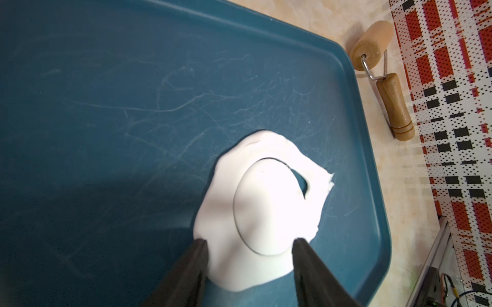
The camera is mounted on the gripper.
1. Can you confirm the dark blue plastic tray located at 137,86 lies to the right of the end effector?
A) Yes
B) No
B
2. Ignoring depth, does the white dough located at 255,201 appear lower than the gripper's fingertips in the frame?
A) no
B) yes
A
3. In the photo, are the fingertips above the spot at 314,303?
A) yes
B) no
A
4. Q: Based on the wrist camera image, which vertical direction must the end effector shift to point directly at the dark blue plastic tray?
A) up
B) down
A
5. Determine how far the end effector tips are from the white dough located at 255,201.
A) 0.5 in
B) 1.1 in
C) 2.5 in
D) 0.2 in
B
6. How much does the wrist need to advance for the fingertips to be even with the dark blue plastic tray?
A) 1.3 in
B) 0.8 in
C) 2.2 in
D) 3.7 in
A
